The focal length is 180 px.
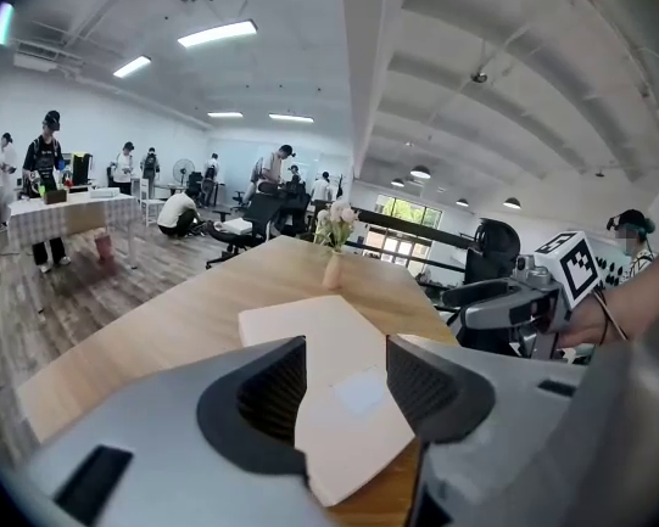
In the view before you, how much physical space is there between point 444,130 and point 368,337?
18.366 feet

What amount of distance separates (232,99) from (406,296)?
7.051 meters

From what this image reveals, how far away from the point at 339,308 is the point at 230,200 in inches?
248.94

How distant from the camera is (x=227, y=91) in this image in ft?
12.097

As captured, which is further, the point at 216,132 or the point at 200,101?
the point at 216,132

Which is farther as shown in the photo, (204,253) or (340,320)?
(204,253)

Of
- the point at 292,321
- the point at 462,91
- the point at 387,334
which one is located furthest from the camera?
the point at 462,91

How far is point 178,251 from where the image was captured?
2.127 metres

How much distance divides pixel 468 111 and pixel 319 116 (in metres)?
3.917

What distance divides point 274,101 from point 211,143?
8.391 feet

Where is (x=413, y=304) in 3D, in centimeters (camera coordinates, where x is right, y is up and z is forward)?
(30.7, -15.8, 63.7)

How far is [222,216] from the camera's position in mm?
2008

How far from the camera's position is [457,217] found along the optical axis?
553.3cm

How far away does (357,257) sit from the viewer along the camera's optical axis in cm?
106.2

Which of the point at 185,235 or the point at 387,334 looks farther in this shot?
the point at 185,235

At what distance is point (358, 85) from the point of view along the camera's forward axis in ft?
4.000

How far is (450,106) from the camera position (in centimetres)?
262.3

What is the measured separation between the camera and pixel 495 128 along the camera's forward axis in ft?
8.505

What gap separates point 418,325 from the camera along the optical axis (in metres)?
0.513

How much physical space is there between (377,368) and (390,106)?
5229mm

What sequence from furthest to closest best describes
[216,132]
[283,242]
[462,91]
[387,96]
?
[216,132] > [387,96] > [462,91] > [283,242]

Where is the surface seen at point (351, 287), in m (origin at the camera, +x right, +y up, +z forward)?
(0.080, -0.090, 0.674)

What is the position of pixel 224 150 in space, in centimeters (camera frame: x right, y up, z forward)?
(-348.3, 359.6, 494.3)
